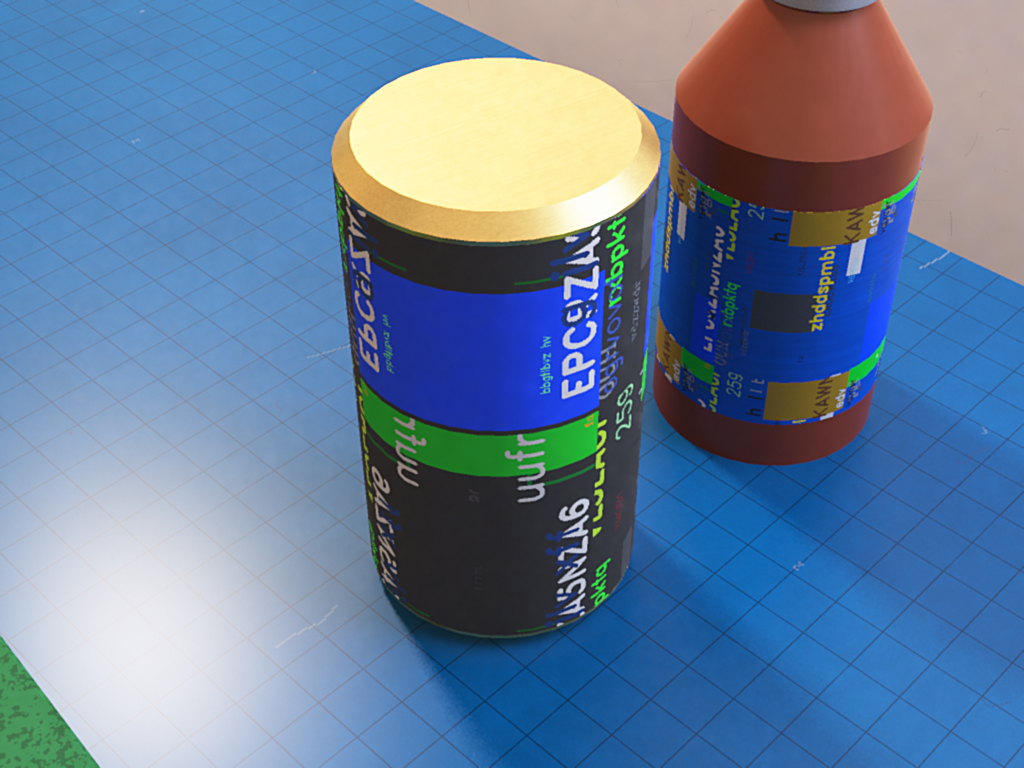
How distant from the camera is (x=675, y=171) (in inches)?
14.04

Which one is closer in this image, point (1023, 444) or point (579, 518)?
point (579, 518)

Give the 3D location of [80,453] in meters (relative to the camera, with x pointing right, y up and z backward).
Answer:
(-0.118, -0.019, -0.394)

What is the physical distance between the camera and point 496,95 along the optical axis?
0.297m

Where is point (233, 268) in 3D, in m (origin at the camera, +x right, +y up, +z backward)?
(-0.088, 0.037, -0.458)

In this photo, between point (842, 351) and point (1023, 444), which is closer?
point (842, 351)

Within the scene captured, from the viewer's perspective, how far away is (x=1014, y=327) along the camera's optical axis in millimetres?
433

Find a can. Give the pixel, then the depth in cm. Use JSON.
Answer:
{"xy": [498, 335], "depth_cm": 28.0}

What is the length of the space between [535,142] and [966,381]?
0.188m

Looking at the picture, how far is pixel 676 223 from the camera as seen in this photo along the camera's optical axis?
36.3 centimetres

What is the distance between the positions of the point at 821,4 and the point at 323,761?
200mm

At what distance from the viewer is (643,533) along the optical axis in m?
0.371

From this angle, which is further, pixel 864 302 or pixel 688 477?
pixel 688 477

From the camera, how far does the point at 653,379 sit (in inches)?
16.17

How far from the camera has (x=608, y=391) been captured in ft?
0.990

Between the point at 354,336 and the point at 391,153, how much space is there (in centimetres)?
4.4

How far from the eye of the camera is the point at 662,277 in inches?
15.11

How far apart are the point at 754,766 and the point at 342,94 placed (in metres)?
0.316
